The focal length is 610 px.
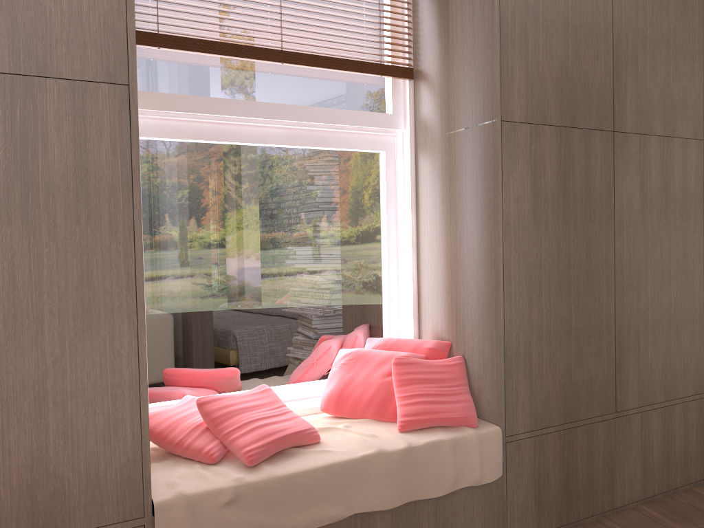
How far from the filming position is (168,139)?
8.46 ft

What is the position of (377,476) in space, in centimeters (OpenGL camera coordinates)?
(9, -78, -225)

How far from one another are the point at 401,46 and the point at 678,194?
157 centimetres

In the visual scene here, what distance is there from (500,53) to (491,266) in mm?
878

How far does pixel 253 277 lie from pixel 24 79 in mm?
1305

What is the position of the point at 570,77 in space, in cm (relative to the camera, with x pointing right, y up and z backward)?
(96, 82, -269)

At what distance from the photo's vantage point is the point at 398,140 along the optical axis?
10.1 ft

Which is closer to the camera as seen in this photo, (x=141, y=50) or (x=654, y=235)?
(x=141, y=50)

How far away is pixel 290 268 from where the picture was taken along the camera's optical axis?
2860 mm

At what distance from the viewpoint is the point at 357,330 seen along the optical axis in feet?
9.96

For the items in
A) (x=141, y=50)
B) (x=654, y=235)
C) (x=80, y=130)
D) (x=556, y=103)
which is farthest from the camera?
(x=654, y=235)

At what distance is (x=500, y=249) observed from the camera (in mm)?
2523

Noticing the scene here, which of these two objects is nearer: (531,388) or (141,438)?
(141,438)

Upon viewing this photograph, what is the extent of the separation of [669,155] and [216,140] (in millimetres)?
2194

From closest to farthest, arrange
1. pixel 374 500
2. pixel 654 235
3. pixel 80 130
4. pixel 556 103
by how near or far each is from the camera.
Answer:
1. pixel 80 130
2. pixel 374 500
3. pixel 556 103
4. pixel 654 235

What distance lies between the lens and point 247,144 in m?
2.75

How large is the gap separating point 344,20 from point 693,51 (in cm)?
178

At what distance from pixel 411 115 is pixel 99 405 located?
6.47ft

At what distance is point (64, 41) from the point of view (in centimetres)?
174

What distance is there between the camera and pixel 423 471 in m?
2.35

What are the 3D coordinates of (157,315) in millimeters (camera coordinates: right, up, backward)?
(-825, -220, -2580)

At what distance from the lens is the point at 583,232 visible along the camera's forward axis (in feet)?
9.02
